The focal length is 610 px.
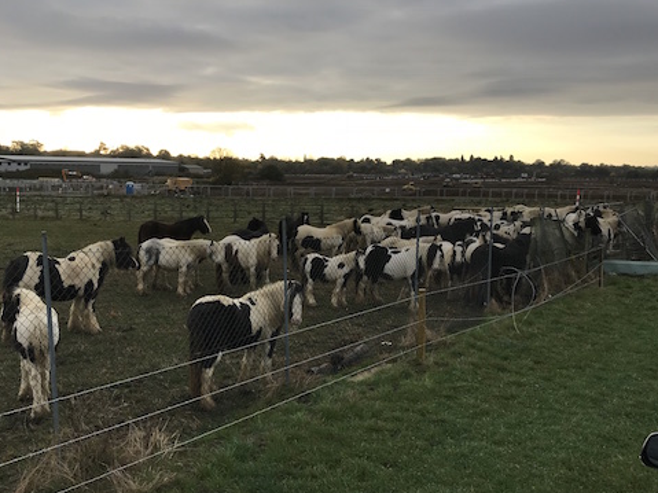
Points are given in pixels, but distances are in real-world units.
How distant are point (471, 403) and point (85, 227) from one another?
79.4 ft

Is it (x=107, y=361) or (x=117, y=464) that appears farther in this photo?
(x=107, y=361)

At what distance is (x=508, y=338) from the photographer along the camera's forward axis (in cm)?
1002

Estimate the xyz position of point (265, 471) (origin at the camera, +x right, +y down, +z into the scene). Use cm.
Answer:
(-56, 200, 541)

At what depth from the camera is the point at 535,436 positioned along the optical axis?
6349mm

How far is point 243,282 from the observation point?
1562cm

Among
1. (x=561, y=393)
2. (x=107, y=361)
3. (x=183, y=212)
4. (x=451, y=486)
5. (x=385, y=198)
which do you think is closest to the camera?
(x=451, y=486)

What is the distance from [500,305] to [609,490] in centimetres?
783

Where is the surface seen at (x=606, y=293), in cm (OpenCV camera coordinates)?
(635, 107, 1401)

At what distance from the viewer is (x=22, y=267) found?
1058 cm

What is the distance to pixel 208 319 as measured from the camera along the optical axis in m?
7.63

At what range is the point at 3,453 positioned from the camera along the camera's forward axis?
246 inches

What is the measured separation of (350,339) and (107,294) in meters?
6.58

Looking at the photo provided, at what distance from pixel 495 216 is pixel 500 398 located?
14958 millimetres

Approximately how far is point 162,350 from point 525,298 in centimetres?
776

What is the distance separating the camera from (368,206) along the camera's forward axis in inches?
1622

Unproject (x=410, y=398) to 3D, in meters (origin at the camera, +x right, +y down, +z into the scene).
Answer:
(0.96, 1.81, 7.26)

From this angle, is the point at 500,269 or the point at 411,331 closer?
the point at 411,331

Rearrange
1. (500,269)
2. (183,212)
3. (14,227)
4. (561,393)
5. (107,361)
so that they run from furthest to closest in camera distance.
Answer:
(183,212)
(14,227)
(500,269)
(107,361)
(561,393)

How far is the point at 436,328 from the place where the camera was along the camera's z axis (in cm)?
1123

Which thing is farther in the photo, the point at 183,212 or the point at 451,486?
the point at 183,212

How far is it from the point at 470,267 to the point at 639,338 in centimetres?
410

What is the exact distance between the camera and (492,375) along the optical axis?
27.1ft
